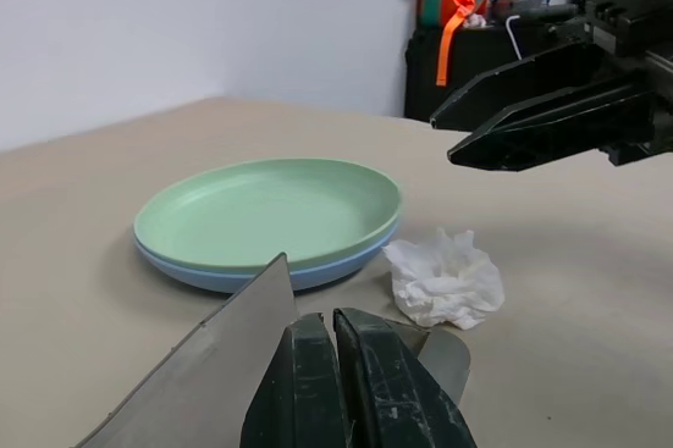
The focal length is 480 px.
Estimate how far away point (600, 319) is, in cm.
25.4
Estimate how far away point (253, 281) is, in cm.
19.6
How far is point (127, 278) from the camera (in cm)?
31.2
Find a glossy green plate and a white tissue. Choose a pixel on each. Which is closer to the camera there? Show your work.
Glossy green plate: at (315, 210), depth ≈ 37.6 cm
White tissue: at (446, 278), depth ≈ 24.3 cm
Depths: 24.3 < 37.6
Closer to the camera: white tissue
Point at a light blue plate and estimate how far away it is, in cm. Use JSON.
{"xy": [304, 278], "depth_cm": 26.7}
